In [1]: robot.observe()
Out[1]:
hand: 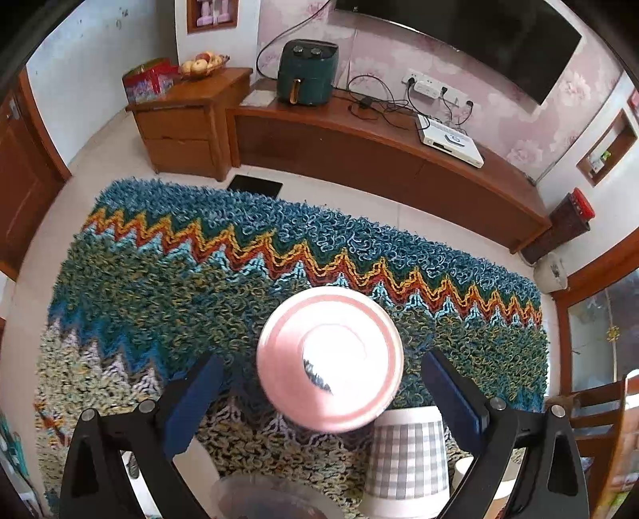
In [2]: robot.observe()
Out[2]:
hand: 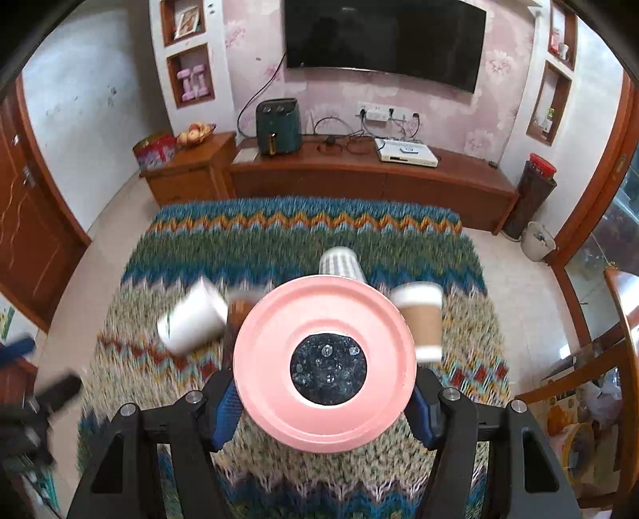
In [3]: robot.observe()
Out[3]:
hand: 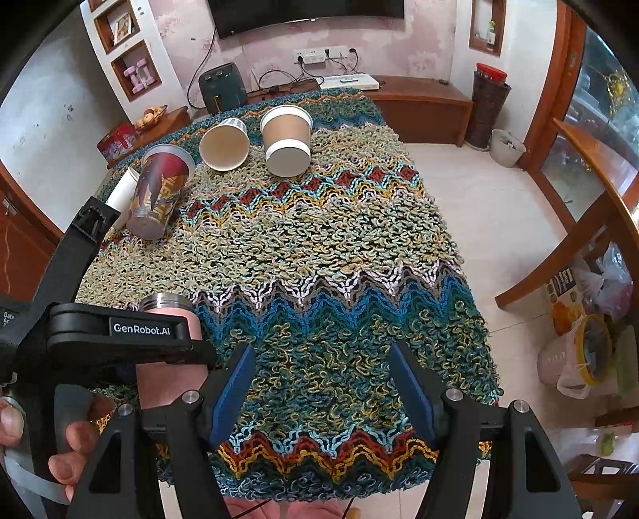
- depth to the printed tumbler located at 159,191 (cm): 23.9
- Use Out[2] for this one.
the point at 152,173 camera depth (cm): 99.2
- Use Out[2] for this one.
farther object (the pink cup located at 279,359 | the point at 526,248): point at 526,248
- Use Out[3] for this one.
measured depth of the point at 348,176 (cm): 27.6
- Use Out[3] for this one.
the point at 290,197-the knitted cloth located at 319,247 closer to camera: knitted cloth located at 319,247
